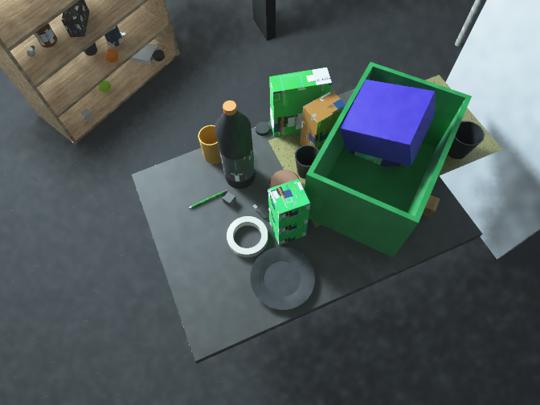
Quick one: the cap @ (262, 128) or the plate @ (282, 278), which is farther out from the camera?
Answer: Probably the cap.
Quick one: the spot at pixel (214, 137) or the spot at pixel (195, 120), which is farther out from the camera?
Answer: Probably the spot at pixel (195, 120).
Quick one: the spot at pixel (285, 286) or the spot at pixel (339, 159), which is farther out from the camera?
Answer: Probably the spot at pixel (339, 159).
